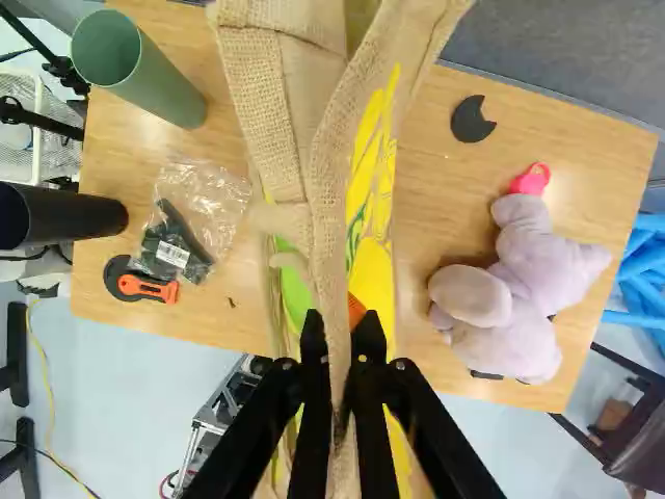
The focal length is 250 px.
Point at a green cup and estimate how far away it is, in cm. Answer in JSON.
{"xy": [114, 54], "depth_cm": 31.3}
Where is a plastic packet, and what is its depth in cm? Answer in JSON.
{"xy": [200, 200], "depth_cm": 45.6}
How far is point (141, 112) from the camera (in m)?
0.433
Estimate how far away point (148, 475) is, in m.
1.360
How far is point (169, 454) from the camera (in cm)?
134.0
